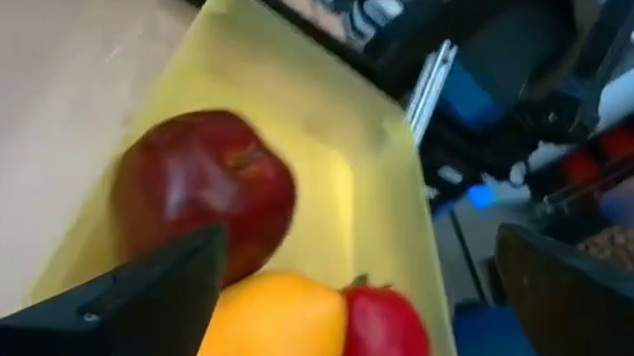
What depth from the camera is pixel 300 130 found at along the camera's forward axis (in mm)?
339

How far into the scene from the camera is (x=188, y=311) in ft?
0.28

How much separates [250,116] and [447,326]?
7.74 inches

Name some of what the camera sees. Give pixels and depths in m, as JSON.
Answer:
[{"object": "yellow-orange fruit", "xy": [279, 330], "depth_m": 0.153}, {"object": "red fruit", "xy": [385, 336], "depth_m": 0.181}, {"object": "dark red apple", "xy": [204, 190], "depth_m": 0.150}]

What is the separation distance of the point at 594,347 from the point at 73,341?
8.2 centimetres

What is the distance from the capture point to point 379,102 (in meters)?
0.33

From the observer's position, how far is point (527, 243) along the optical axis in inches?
3.52

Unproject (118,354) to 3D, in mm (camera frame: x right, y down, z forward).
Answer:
(-30, 26, 62)

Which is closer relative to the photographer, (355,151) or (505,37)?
(355,151)

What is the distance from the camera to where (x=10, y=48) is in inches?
8.49

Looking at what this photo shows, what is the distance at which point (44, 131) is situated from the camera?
203 millimetres

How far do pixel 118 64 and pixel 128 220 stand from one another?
14.3 cm

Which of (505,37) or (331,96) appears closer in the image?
(331,96)

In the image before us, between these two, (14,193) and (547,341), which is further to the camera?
(14,193)

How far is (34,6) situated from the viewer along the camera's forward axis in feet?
0.79

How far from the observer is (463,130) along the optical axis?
544mm

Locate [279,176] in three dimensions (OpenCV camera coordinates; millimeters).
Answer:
(-15, -1, 171)

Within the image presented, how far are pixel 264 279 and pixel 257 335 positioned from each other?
0.02 metres
